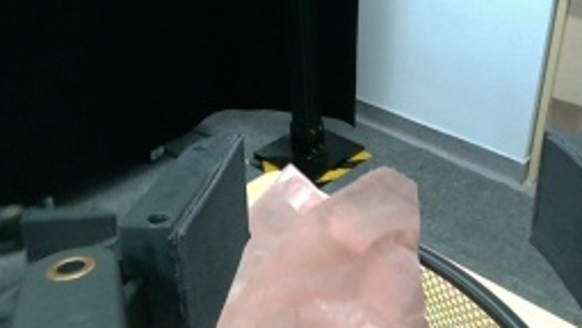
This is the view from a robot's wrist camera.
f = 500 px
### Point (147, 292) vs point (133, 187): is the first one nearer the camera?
Yes

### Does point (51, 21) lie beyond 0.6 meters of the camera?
Yes

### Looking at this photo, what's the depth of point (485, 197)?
Approx. 1.57 meters

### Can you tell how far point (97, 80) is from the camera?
Approx. 1.46 meters

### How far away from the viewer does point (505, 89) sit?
Approx. 1.52 meters

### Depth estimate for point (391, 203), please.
Approx. 0.18 meters

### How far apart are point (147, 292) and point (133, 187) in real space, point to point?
Approx. 1.68 meters

